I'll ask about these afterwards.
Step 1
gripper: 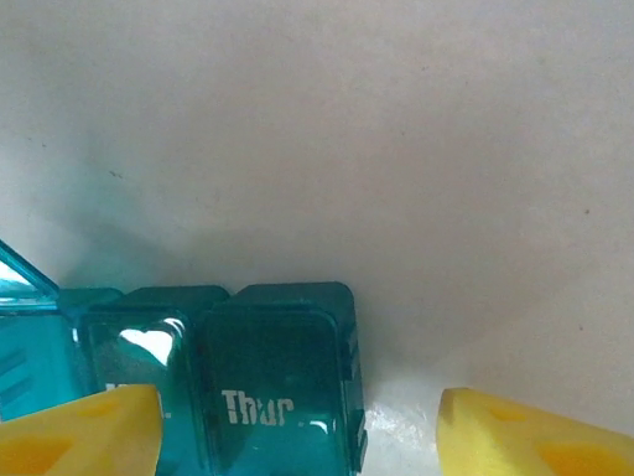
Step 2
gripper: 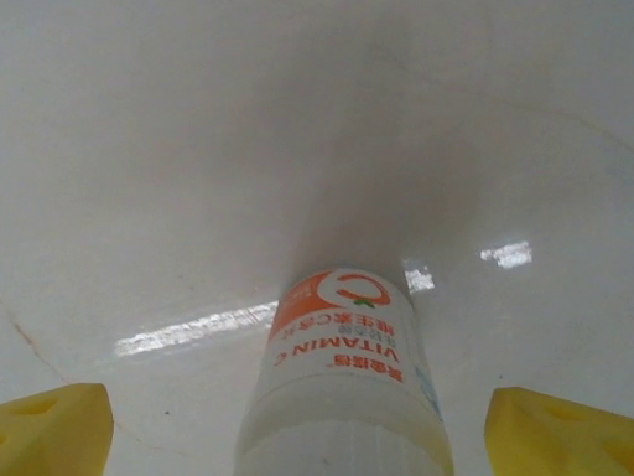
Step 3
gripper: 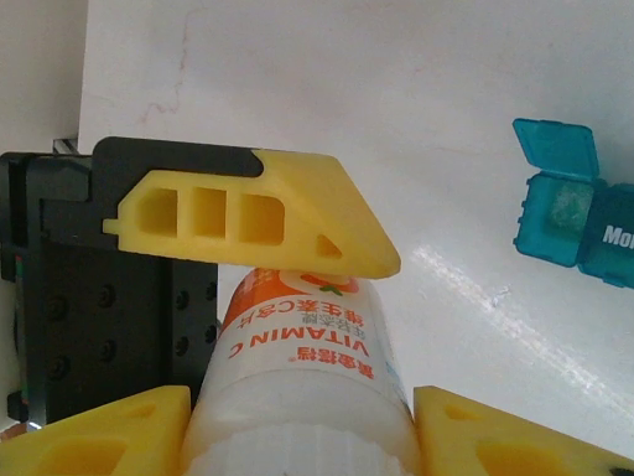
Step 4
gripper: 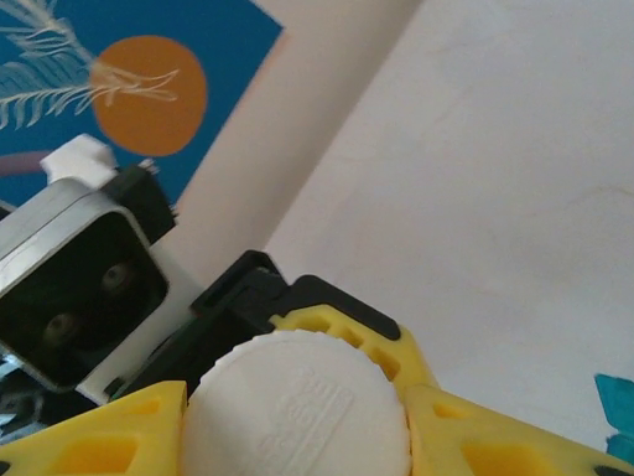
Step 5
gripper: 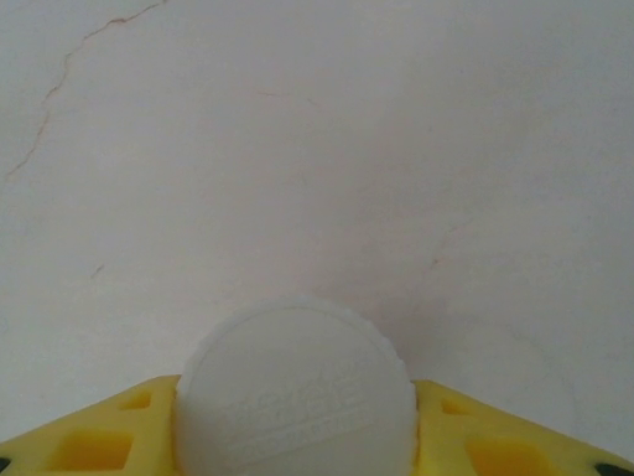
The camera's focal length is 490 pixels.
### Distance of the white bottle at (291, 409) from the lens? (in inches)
3.2 in.

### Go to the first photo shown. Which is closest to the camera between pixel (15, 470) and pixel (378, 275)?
Pixel (15, 470).

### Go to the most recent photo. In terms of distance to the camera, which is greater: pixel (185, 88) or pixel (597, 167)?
Pixel (185, 88).

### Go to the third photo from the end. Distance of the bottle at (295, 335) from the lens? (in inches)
3.4 in.

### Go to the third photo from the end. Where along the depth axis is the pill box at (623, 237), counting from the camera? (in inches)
7.9 in.

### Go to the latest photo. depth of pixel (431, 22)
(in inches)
7.0 in.

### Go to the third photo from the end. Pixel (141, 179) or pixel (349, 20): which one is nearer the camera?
Pixel (141, 179).

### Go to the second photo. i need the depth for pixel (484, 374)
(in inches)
6.0 in.

